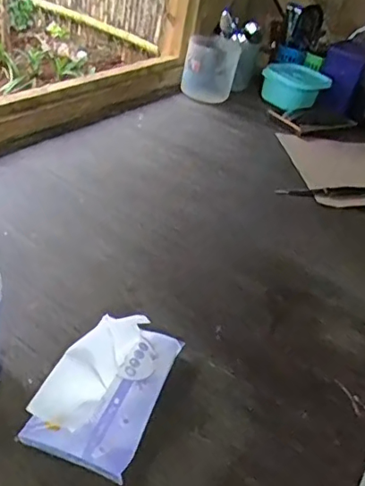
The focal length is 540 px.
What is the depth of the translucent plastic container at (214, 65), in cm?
141.6
